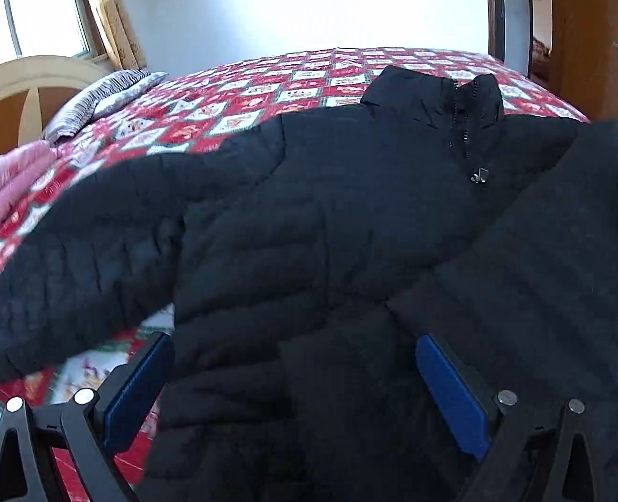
Measured in 3D, the distance from the spot at (142,157) to the spot at (481,135) is 316 mm.
The offset in depth of the spot at (266,64) relative to the spot at (434,69) is 256 mm.
Comparing how far the spot at (481,135) and the spot at (251,19) are from the camera, the farther is the spot at (251,19).
The camera depth at the spot at (219,75) is 859 mm.
In the real scene, the spot at (251,19) and the spot at (377,418) are separated by 2120 mm, point to point.
In terms of distance to the camera, between the spot at (142,157) and the spot at (377,418) the larger belongs to the spot at (142,157).
The segment joining the spot at (266,64) and the spot at (434,69) has a length of 564 mm.
